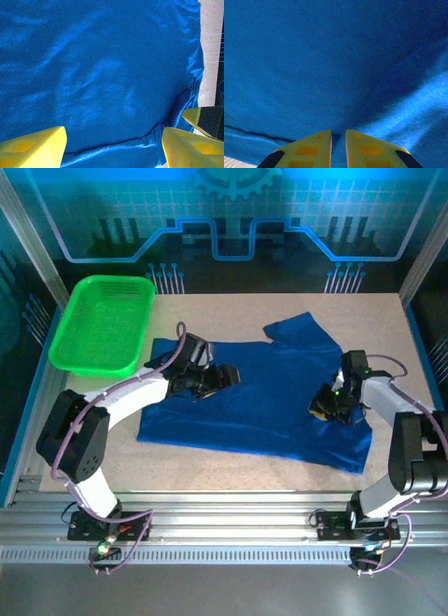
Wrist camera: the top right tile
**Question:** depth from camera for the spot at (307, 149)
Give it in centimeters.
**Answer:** 7.0

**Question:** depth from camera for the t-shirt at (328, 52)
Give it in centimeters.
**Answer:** 10.9

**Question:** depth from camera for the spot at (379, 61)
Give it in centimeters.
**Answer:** 9.4

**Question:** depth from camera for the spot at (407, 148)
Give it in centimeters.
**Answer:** 11.2

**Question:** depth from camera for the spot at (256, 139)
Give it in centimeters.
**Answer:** 25.0

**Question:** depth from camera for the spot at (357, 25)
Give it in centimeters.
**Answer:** 9.1

